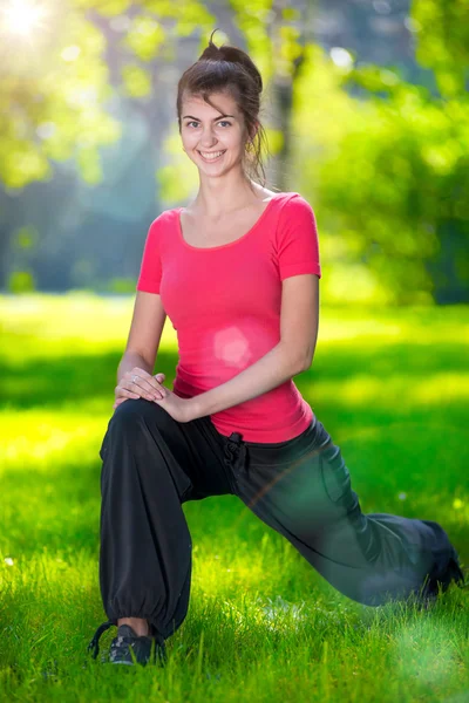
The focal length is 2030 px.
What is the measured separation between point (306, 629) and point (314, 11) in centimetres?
1908

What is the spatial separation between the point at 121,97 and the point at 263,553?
71200 mm

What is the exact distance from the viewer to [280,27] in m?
23.4

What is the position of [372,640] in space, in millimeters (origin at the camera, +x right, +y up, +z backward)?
(406, -852, -5984)

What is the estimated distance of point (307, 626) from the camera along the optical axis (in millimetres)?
6523

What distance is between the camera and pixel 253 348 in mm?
6383

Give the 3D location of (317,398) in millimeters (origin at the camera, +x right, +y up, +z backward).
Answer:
(754, -433, -18500)

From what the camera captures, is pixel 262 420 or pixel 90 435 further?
pixel 90 435

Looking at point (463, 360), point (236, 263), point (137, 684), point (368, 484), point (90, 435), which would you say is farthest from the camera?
point (463, 360)

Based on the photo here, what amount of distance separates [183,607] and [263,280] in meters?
1.05

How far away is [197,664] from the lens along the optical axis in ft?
18.2

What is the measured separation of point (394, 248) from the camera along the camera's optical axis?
48.7 meters

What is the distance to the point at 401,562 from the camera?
22.9 ft

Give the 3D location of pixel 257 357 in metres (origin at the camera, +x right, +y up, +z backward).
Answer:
(0.07, -0.02, -6.40)

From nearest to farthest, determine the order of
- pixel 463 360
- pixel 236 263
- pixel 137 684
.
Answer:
pixel 137 684 → pixel 236 263 → pixel 463 360

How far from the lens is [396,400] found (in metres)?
18.5

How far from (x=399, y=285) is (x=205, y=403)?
4284cm

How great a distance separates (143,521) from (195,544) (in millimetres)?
3229

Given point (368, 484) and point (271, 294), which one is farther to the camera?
point (368, 484)

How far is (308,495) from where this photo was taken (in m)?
6.39

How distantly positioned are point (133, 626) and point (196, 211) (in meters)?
1.60

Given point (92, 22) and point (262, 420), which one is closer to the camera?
point (262, 420)

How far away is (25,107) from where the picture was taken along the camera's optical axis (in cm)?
3600
